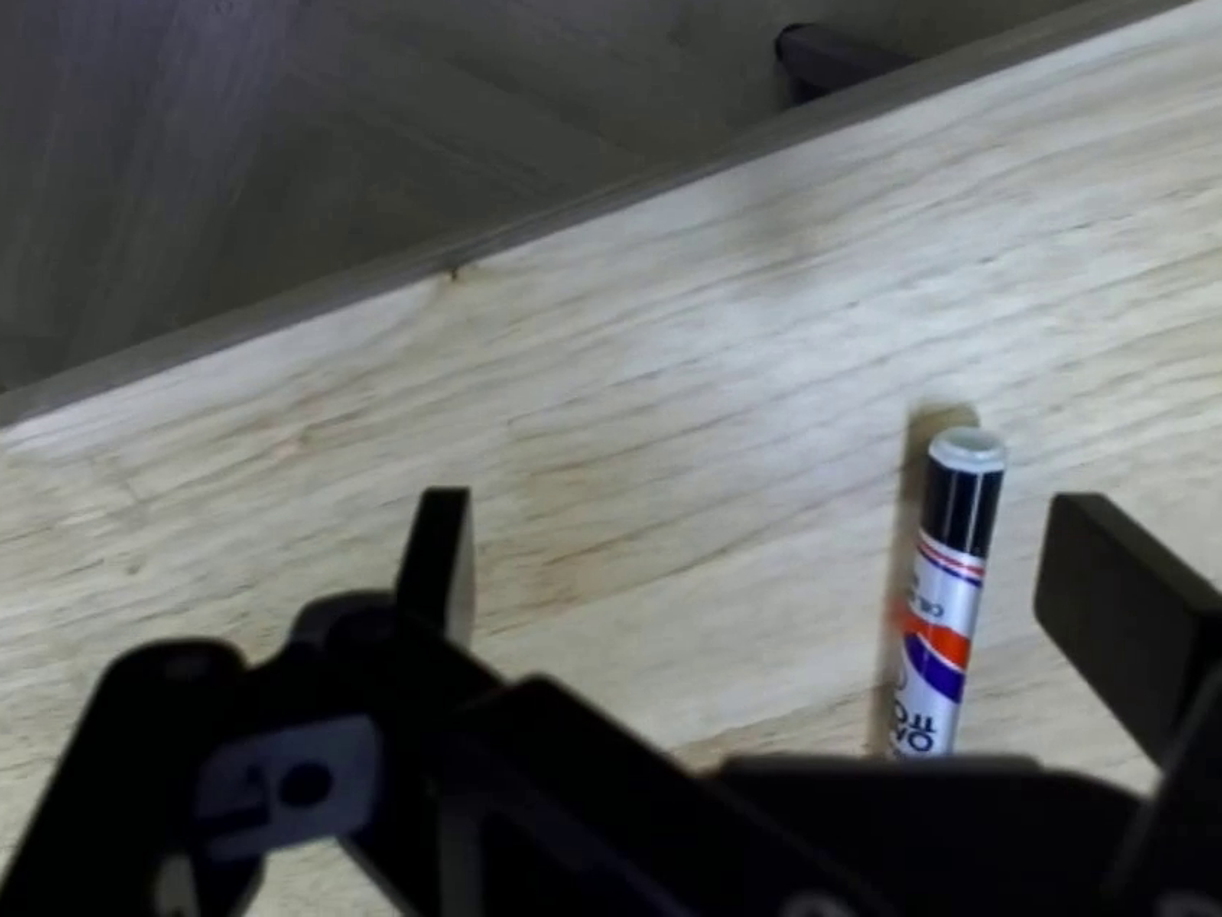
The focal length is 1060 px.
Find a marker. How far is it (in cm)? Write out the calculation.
Pixel: (945, 601)
Opposite edges: (910, 585), (979, 598)
Size in the image = sqrt((979 - 910)**2 + (598 - 585)**2) = 70 px
True size ~ 1.5 cm
Depth = focal length * true size / size in the image = 1060 * 1.5 / 70 = 22.7 cm
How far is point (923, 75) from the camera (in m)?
0.22
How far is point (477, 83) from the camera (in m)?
0.86
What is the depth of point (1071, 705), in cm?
27.4
